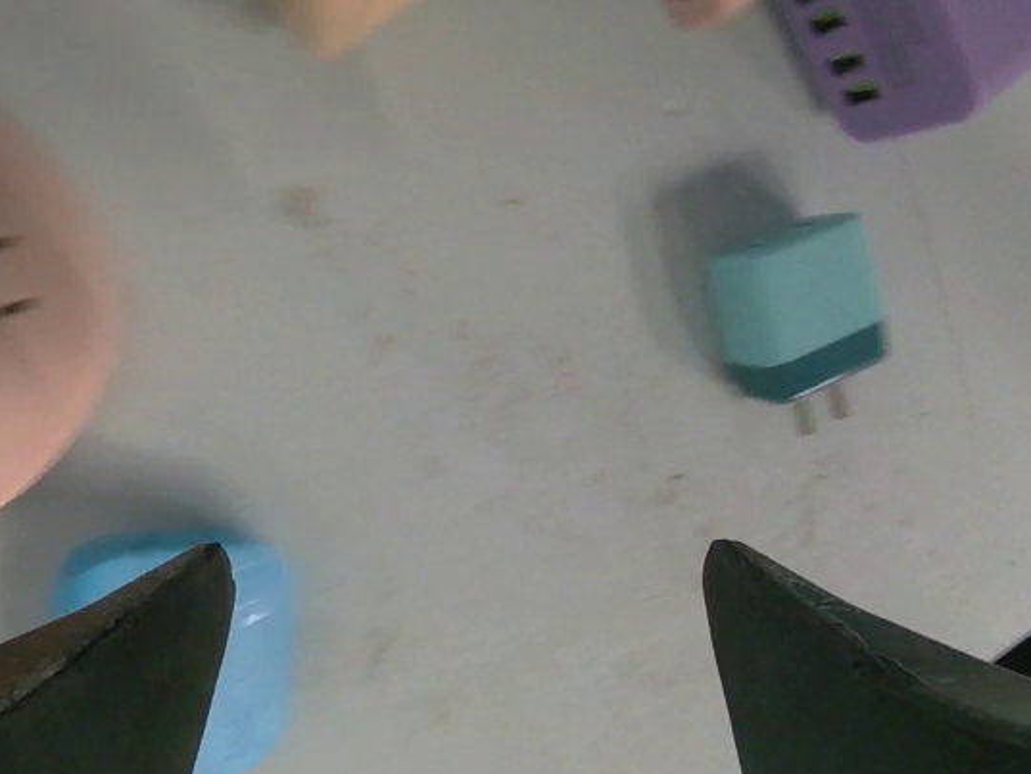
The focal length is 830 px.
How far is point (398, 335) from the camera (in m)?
0.22
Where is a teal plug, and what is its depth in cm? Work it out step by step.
Location: (799, 308)
Edges: (723, 349), (883, 306)
Apparent size = sqrt((883 - 723)**2 + (349 - 306)**2) = 166 px
Physical size ~ 4.5 cm
Distance = focal length * physical size / apparent size = 830 * 4.5 / 166 = 22.5 cm
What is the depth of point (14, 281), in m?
0.17
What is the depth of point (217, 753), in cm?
21.2
